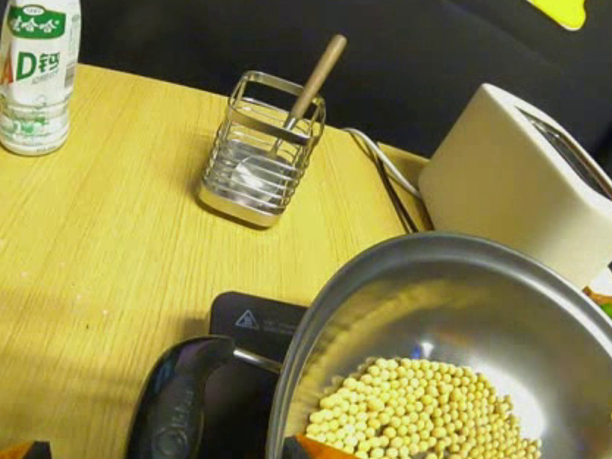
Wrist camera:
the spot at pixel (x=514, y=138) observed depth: 41 cm.
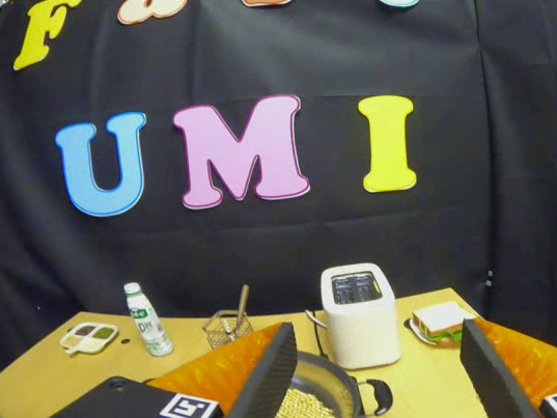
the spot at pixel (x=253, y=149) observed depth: 95 cm.
